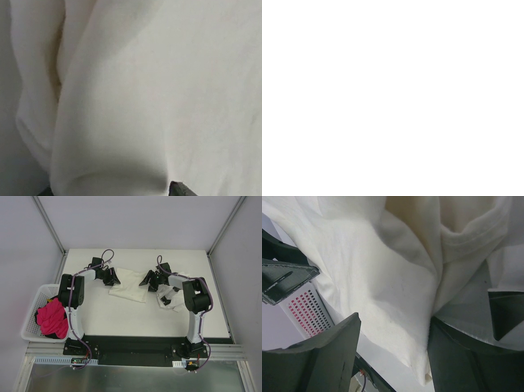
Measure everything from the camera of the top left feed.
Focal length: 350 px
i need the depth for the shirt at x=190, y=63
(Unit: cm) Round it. 15cm
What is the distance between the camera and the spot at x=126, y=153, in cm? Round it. 12cm
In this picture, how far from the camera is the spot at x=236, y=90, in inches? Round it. 7in
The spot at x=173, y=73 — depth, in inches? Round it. 6in
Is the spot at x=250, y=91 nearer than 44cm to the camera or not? Yep
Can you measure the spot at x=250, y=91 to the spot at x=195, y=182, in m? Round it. 0.06m
